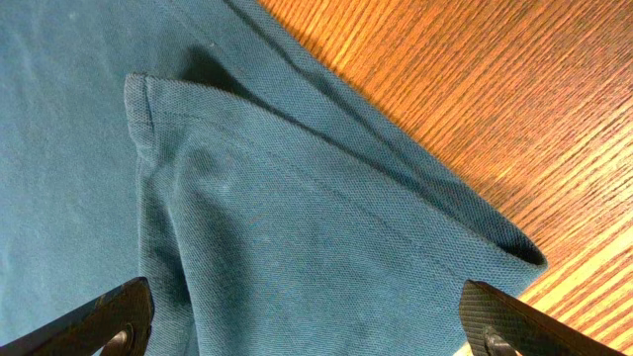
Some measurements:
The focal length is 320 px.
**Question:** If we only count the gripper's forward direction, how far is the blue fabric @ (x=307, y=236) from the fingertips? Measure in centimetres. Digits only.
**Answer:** 5.5

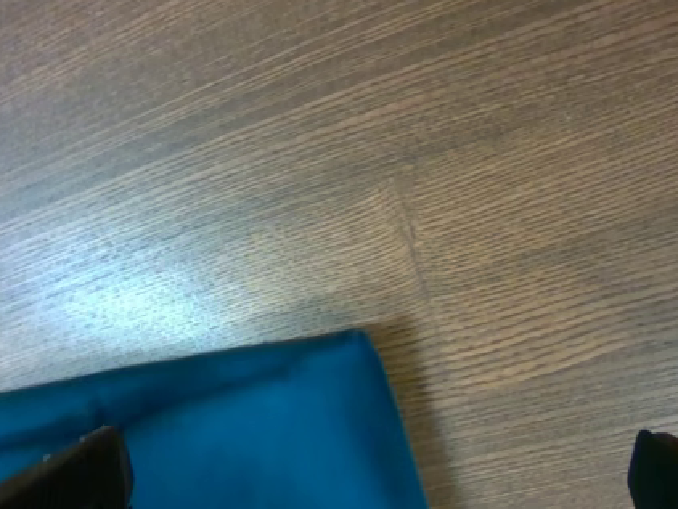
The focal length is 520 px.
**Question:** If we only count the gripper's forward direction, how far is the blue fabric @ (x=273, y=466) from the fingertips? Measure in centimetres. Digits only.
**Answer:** 9.8

